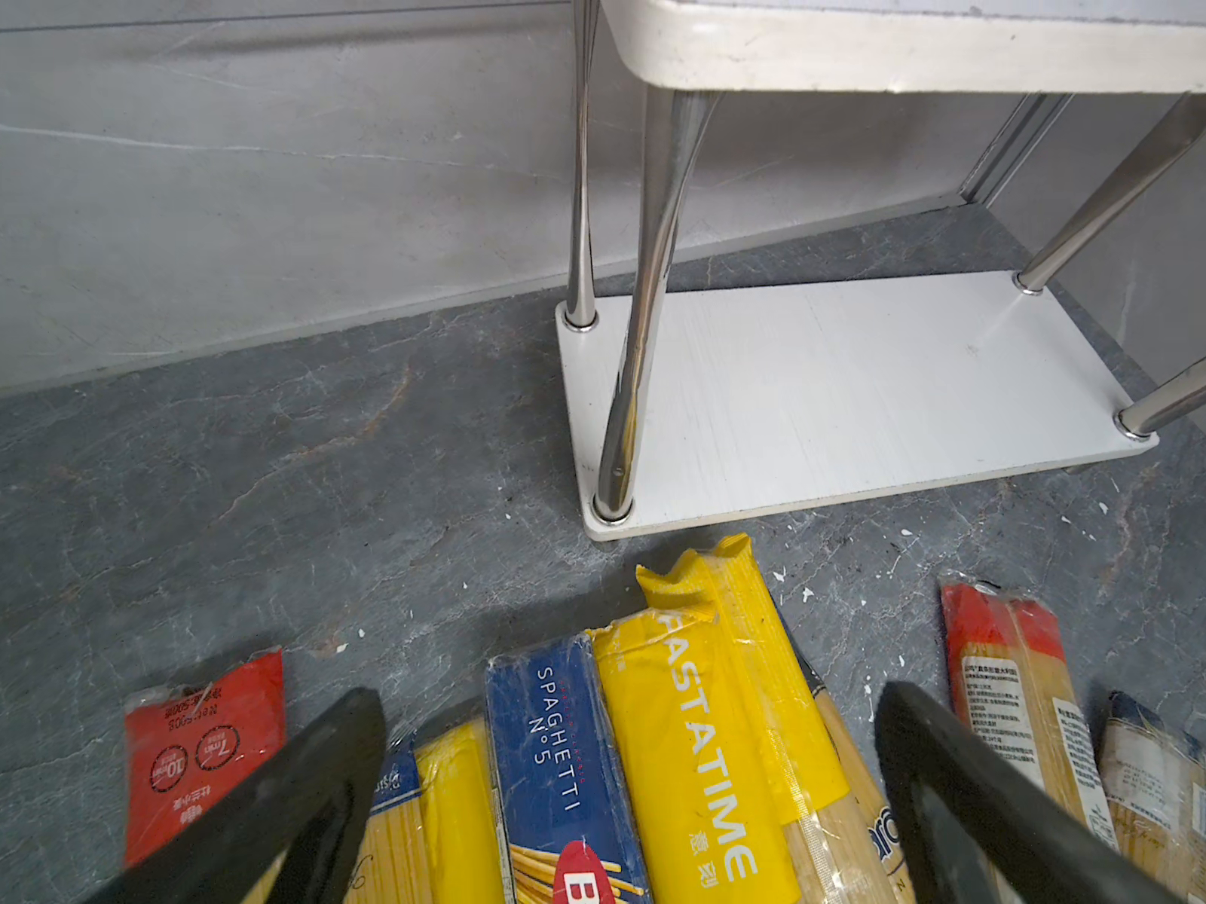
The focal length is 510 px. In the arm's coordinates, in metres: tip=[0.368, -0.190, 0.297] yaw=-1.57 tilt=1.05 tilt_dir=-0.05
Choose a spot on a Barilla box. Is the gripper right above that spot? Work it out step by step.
Barilla box: at (575, 855)
Spot straight below the gripper: (592, 764)
Error right in the image: about -0.008 m
Error up in the image: about -0.037 m
Image right, in the arm's axes = (cos(yaw), sin(yaw)) = (cos(-1.57), sin(-1.57)) = (0.001, -1.000)
Image up, in the arm's axes = (-sin(yaw), cos(yaw)) = (1.000, 0.001)
Move = error right * image right + error up * image up = -0.008 * (0.001, -1.000) + (-0.037) * (1.000, 0.001) = (-0.037, 0.008) m
New position = tip + move = (0.368, -0.190) + (-0.037, 0.008) = (0.331, -0.182) m
Length of the move = sqrt((-0.037)^2 + 0.008^2) = 0.038 m
Lined up (within 0.02 m)? 0.038 >= 0.02, so no
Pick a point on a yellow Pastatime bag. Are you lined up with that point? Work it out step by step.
Yellow Pastatime bag: at (716, 852)
Spot straight below the gripper: (592, 764)
Error right in the image: about 0.065 m
Error up in the image: about -0.037 m
Image right, in the arm's axes = (cos(yaw), sin(yaw)) = (cos(-1.57), sin(-1.57)) = (0.001, -1.000)
Image up, in the arm's axes = (-sin(yaw), cos(yaw)) = (1.000, 0.001)
Move = error right * image right + error up * image up = 0.065 * (0.001, -1.000) + (-0.037) * (1.000, 0.001) = (-0.037, -0.065) m
New position = tip + move = (0.368, -0.190) + (-0.037, -0.065) = (0.331, -0.255) m
Length of the move = sqrt((-0.037)^2 + (-0.065)^2) = 0.075 m
Lined up (within 0.02 m)? 0.075 >= 0.02, so no
